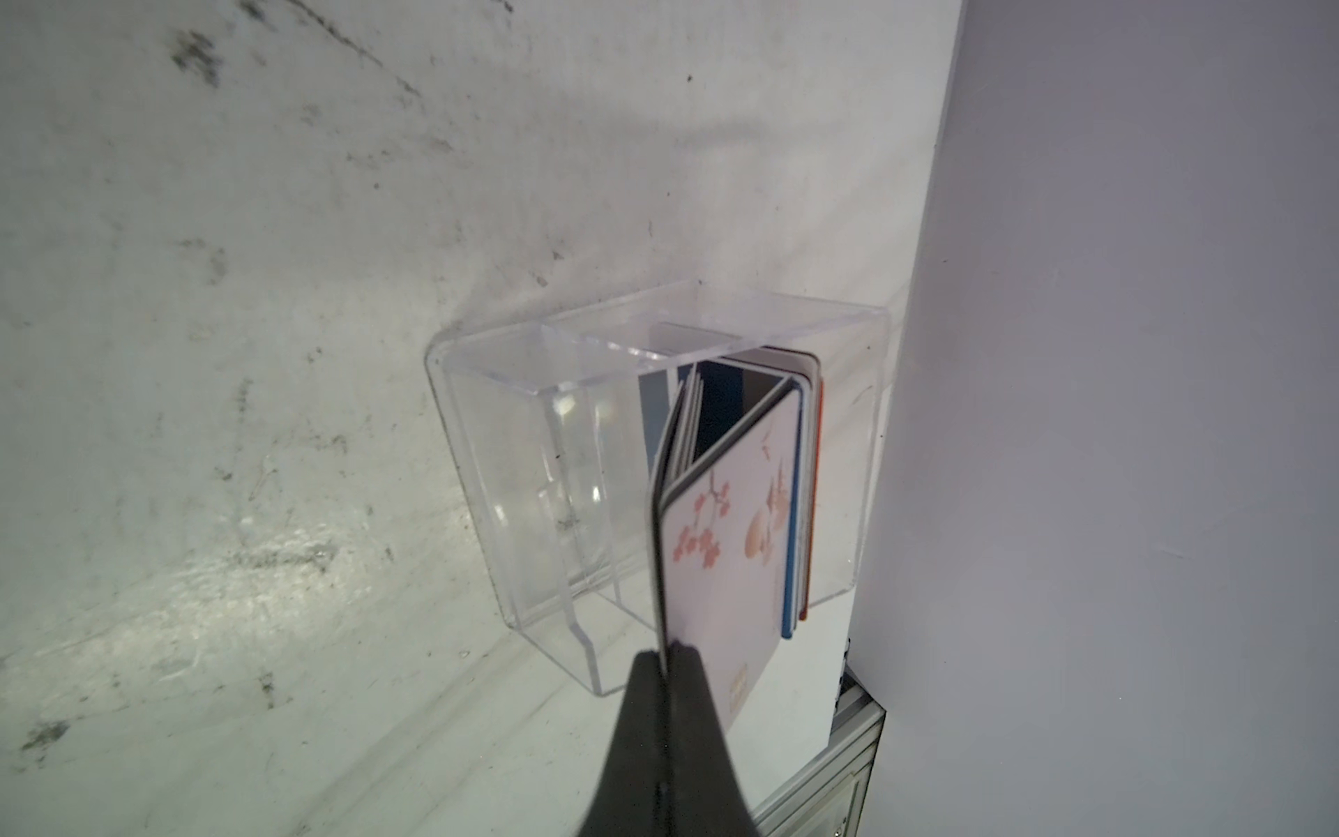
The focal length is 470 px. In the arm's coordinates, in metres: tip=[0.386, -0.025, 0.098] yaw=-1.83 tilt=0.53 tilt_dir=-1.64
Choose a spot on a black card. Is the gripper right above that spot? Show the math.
Black card: at (657, 552)
Spot straight below the gripper: (540, 480)
Error right in the picture ≈ -0.001 m
Error up in the picture ≈ 0.028 m (as if seen from straight overhead; perspective puts the point's pixel below the landing spot)
Picture right, in the arm's axes = (cos(yaw), sin(yaw)) = (cos(-1.83), sin(-1.83)) = (-0.256, -0.967)
Picture up, in the arm's axes = (-sin(yaw), cos(yaw)) = (0.967, -0.256)
Move = error right × picture right + error up × picture up = -0.001 × (-0.256, -0.967) + 0.028 × (0.967, -0.256) = (0.027, -0.006) m
Goal = tip + move = (0.386, -0.025) + (0.027, -0.006) = (0.413, -0.031) m
Length of the move = √(0.027² + (-0.006)²) = 0.028 m
Lined up (within 0.02 m)? 0.028 ≥ 0.02, so no
